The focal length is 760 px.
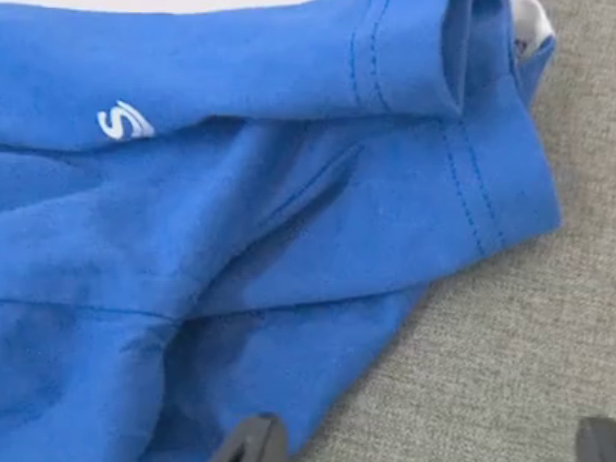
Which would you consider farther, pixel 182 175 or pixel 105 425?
pixel 182 175

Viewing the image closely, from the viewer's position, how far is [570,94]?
199 millimetres

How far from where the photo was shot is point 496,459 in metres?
0.157

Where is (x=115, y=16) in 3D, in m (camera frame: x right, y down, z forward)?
(-0.046, -0.051, 0.203)

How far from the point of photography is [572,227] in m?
0.179

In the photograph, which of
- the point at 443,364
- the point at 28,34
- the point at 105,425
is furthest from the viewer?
the point at 28,34

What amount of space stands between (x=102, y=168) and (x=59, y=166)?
0.034 feet

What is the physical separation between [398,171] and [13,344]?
0.284ft

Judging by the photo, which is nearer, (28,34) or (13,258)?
(13,258)

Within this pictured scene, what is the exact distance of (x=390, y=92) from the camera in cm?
15.8

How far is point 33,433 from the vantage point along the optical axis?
0.157 metres

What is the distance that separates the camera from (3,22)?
21.0cm

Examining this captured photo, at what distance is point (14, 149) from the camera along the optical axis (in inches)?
7.82

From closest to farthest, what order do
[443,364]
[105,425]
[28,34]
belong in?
[105,425] < [443,364] < [28,34]

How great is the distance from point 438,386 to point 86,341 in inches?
2.92

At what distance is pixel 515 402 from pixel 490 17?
3.31 inches

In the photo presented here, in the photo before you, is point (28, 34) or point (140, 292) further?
point (28, 34)

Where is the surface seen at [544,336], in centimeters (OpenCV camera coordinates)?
(5.4, 2.4, 16.7)

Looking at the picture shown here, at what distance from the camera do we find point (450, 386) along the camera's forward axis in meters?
0.166

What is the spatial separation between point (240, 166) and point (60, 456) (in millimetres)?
69

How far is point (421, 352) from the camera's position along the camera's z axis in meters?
0.171

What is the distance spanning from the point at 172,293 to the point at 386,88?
5.9 centimetres

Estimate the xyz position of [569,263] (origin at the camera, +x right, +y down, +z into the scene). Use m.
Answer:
(0.061, 0.007, 0.175)
